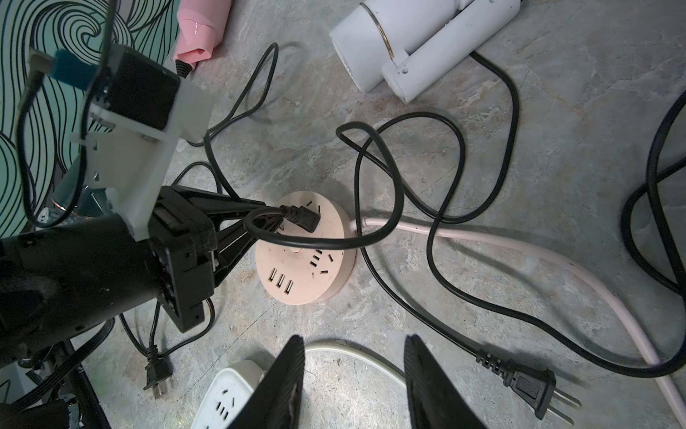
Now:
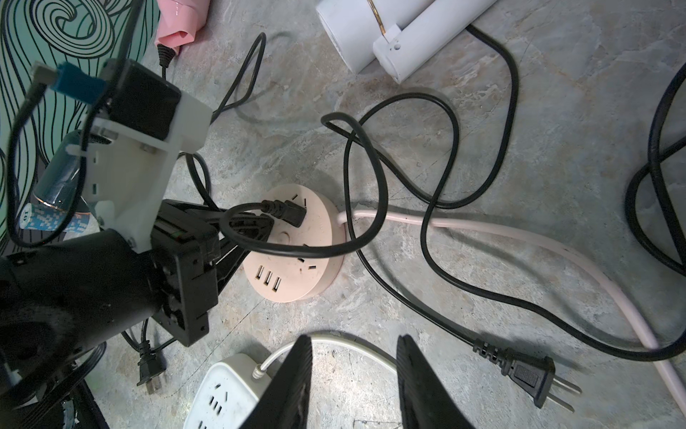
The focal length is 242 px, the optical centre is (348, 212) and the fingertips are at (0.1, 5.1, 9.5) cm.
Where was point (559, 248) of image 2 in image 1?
[561, 260]
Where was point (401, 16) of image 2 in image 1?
[409, 42]
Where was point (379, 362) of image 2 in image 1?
[384, 371]
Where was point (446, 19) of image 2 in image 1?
[451, 46]
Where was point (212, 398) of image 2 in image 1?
[219, 403]
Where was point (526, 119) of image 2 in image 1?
[527, 140]
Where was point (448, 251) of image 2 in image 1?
[451, 264]
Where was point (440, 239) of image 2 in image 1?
[444, 253]
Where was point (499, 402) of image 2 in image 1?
[501, 414]
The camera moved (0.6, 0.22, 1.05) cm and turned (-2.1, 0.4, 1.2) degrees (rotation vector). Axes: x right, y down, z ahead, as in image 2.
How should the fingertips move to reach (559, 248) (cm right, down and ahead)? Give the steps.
In image 1: (561, 260)
Lens distortion: small
Corrected for the turn = (561, 260) rotated by (2.1, -0.4, -1.2) degrees = (558, 246)
Parallax in y = 246 - 248 = -2 px, too small to triangulate
Estimated depth ≈ 16.6 cm
Right of the camera ≈ 14.5 cm
Down from the camera ≈ 2.3 cm
Offset = (right, down, depth) - fingertips = (14.5, 2.3, 16.6) - (0.1, 5.1, 9.5) = (14.4, -2.8, 7.1) cm
Between the fingers? no
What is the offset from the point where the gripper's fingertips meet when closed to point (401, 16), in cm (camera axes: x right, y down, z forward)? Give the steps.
In image 1: (409, 42)
Lens distortion: small
Corrected for the turn = (409, 42) rotated by (2.1, -0.4, -1.2) degrees = (405, 27)
Parallax in y = 27 - 16 = 11 px
Pixels from centre = 27 - 212 = -185 px
Depth = (focal length · move down - pixels from centre · move ahead) / parallax = (242 · 0.22 - (-185) · 1.05) / 11 = (53.24 - (-194.25)) / 11 = 247.49 / 11 = 22.5 cm
Right of the camera ≈ 5.0 cm
Down from the camera ≈ -17.0 cm
Offset = (right, down, depth) - fingertips = (5.0, -17.0, 22.5) - (0.1, 5.1, 9.5) = (4.9, -22.1, 13.0) cm
Between the fingers? no
